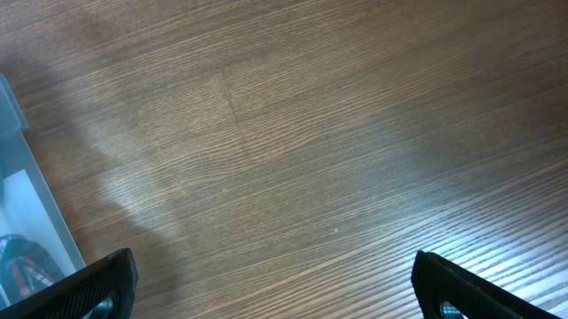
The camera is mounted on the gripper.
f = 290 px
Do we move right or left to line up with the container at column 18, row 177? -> Left
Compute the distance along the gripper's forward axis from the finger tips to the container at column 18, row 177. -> 17.6 centimetres
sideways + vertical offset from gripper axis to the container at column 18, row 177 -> Left: 26.2 centimetres and down: 6.4 centimetres
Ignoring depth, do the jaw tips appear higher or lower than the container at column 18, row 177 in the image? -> Lower
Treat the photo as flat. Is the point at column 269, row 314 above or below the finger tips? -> Below
